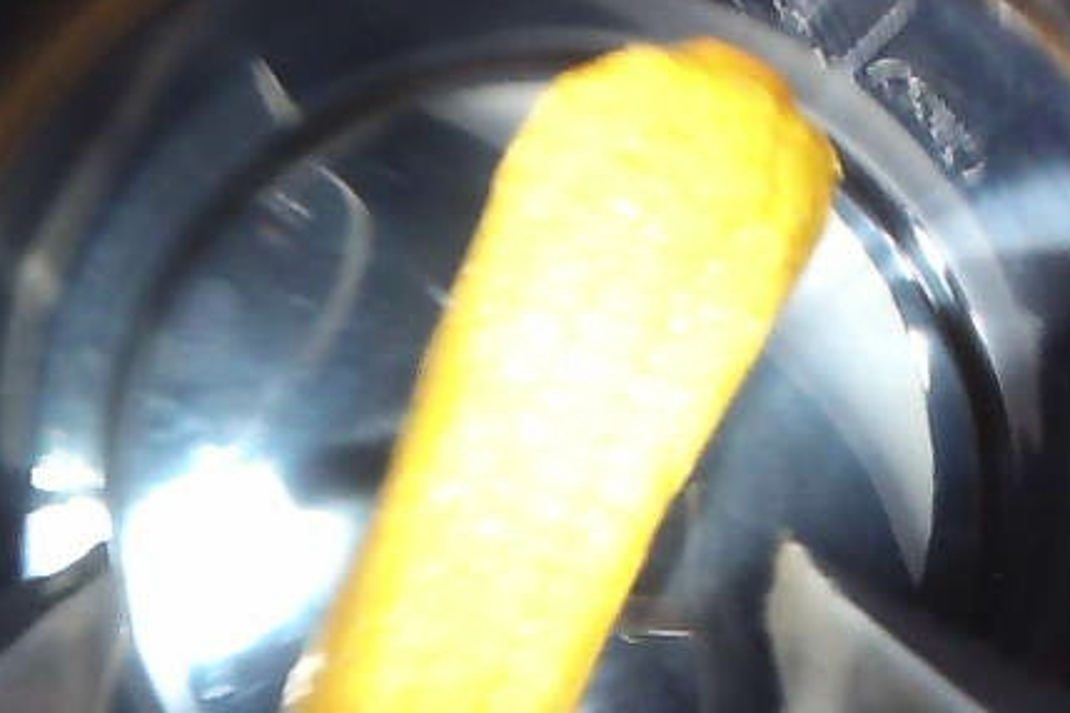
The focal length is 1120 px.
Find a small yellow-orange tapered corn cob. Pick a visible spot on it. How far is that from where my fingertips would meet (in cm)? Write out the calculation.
Where the fingertips would meet: pixel (448, 567), depth ≈ 13.4 cm
Small yellow-orange tapered corn cob: pixel (567, 479), depth ≈ 12.1 cm
Ahead = object depth - fingertip depth = 12.1 - 13.4 = -1.3 cm
Right of the fingertips ≈ 1.3 cm
Down from the fingertips ≈ -1.2 cm
Total distance = sqrt(ahead^2 + right^2 + down^2) = sqrt((-1.3)^2 + 1.3^2 + (-1.2)^2) = 2.2 cm
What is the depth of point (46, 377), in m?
0.164
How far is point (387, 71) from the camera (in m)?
0.164
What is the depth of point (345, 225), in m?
0.169
